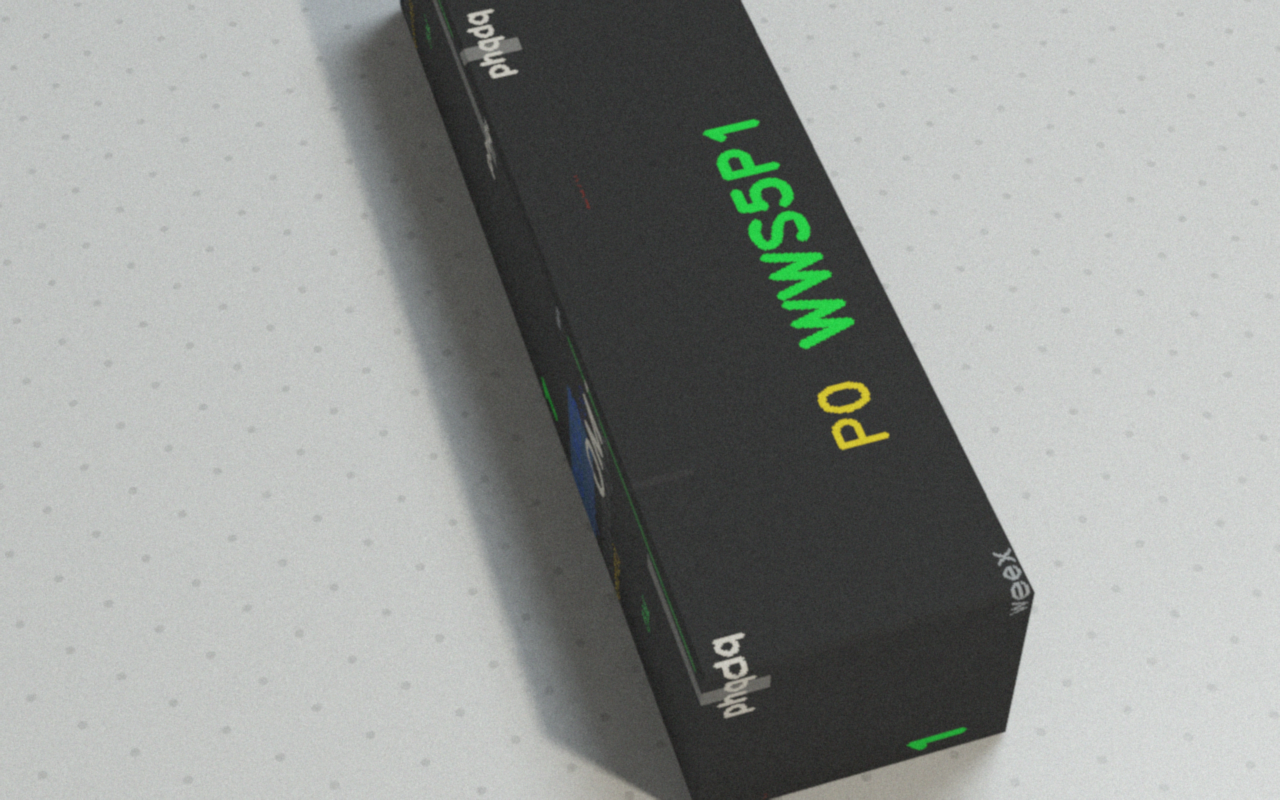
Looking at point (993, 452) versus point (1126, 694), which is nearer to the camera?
point (1126, 694)

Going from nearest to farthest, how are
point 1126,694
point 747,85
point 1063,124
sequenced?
point 1126,694 → point 747,85 → point 1063,124

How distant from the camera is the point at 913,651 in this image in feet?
1.135

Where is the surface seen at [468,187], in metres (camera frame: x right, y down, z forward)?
(-0.031, -0.039, 0.444)

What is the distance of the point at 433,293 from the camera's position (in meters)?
0.431

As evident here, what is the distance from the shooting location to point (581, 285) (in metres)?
0.379

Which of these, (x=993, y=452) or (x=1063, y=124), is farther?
(x=1063, y=124)

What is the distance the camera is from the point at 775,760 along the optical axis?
358 millimetres

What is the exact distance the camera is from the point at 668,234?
38.5 cm

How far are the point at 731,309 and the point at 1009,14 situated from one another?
5.11 inches

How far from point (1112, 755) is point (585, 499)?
93mm

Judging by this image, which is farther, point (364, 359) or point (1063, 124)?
point (1063, 124)

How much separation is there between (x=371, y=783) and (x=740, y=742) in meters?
0.060

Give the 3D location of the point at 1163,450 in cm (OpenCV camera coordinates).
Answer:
(8.8, 0.8, 40.8)

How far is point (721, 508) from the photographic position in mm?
352

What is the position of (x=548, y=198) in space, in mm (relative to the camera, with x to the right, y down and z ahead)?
(-15, -32, 390)

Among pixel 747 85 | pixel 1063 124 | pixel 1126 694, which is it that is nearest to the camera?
pixel 1126 694

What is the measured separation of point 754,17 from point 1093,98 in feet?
0.222

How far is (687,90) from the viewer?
40.5 centimetres

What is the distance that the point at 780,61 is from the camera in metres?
0.467

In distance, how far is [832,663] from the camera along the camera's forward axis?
341 millimetres

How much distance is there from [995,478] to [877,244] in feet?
0.180
